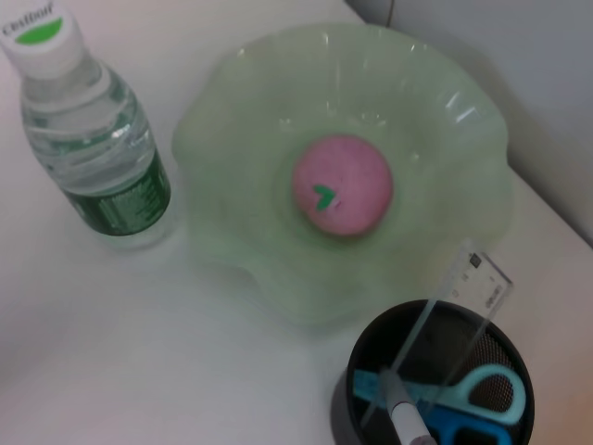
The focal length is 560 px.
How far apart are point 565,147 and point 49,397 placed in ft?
1.206

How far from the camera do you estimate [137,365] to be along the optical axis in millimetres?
351

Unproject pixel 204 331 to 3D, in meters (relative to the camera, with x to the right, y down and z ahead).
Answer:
(-0.063, 0.069, 0.362)

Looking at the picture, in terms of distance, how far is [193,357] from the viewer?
355 mm

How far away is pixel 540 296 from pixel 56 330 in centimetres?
31.8

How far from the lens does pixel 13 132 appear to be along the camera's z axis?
42.1 centimetres

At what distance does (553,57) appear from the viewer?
355 mm

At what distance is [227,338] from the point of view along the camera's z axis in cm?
36.0

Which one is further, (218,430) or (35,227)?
(35,227)

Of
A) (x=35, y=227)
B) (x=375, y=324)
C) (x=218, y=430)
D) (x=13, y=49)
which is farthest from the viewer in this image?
(x=35, y=227)

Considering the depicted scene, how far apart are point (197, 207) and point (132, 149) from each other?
6.6 cm

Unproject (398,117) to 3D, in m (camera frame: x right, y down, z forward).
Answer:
(0.071, -0.079, 0.415)

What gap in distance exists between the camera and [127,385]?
1.134 feet

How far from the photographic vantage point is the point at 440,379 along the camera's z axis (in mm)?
275

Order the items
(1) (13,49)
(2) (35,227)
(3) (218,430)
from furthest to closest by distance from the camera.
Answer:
(2) (35,227) → (3) (218,430) → (1) (13,49)

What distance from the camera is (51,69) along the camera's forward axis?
237mm

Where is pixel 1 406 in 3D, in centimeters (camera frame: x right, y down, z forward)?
(-18.0, 10.9, 33.8)

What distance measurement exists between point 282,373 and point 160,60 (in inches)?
10.52

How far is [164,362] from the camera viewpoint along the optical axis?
35.3 centimetres

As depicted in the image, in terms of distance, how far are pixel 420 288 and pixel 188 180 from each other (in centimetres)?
16.4

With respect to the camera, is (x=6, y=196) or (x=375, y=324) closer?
(x=375, y=324)

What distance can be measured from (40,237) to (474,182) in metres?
0.295

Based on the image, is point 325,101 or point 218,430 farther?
point 325,101
